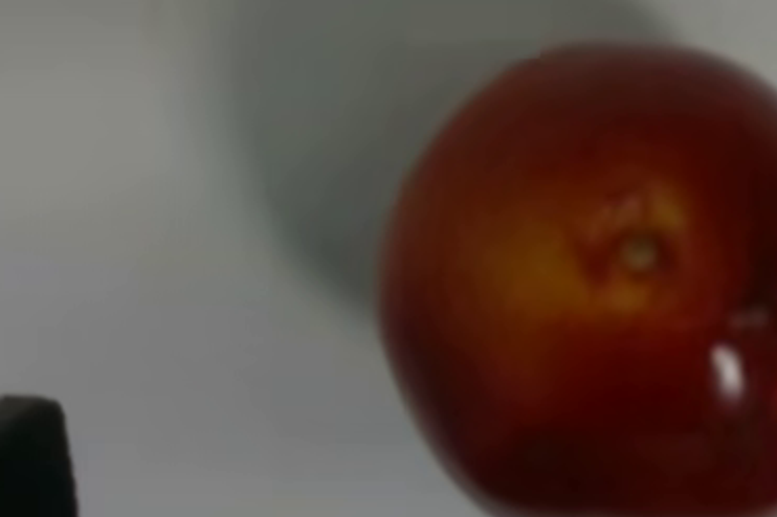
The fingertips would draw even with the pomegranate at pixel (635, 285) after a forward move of 2.7 cm.
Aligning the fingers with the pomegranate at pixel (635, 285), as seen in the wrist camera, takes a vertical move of 0.6 cm up.
